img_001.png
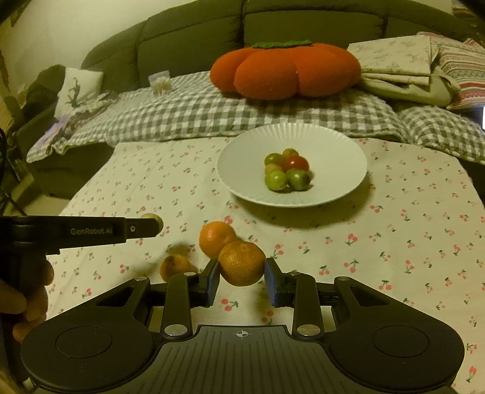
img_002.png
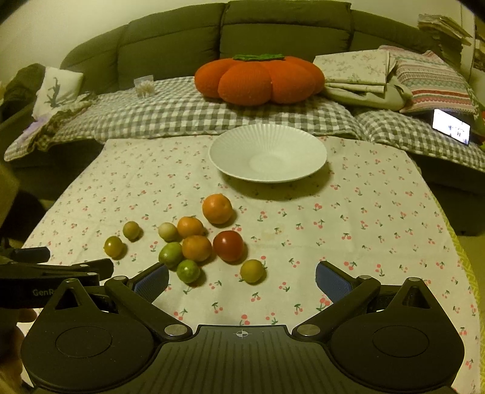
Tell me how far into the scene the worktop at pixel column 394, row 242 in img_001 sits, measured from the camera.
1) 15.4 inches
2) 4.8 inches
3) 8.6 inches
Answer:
3
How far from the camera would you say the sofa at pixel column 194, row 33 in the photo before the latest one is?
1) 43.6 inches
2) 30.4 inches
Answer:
2
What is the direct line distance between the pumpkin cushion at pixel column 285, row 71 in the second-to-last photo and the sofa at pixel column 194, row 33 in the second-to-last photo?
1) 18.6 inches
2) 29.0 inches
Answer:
2
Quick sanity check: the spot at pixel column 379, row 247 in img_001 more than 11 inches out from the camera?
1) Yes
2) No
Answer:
2
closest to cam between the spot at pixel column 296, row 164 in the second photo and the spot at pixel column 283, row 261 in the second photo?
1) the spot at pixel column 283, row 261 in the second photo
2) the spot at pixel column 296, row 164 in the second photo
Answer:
1
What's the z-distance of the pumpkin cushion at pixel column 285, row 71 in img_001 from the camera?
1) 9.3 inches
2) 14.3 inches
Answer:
2
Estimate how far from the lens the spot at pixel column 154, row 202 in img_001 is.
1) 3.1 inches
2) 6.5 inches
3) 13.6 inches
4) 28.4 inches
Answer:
3
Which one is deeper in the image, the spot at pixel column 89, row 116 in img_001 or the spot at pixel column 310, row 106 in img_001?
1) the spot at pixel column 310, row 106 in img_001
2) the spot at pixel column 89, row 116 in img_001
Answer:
2
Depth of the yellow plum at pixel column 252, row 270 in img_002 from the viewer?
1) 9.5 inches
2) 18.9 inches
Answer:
1
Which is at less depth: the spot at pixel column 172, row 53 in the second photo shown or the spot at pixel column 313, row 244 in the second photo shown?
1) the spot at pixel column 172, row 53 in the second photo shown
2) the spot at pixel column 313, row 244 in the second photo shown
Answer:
2
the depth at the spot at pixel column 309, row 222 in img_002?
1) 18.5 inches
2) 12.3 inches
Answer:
2
